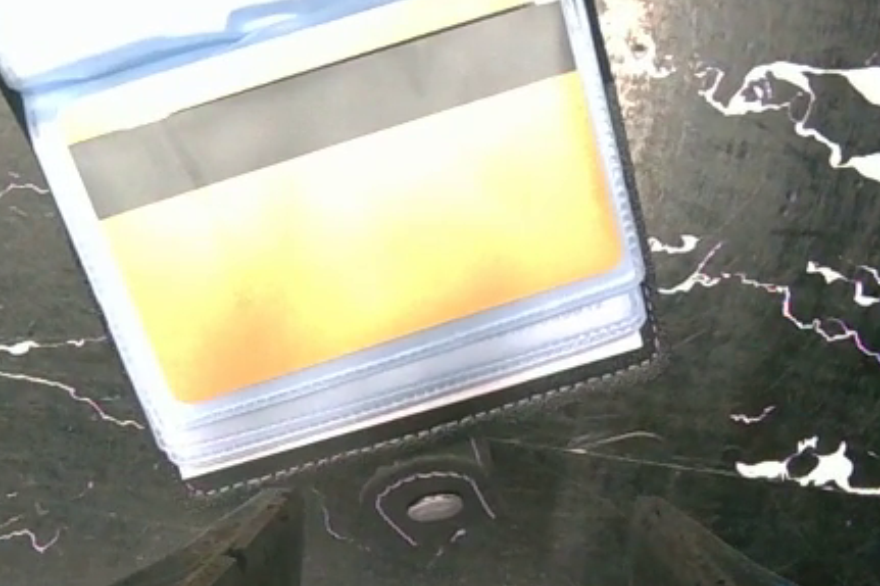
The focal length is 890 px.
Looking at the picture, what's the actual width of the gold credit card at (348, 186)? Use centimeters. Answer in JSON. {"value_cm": 5.4}
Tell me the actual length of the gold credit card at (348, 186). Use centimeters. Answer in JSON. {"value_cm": 8.5}
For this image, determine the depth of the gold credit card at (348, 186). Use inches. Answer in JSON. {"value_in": 6.0}
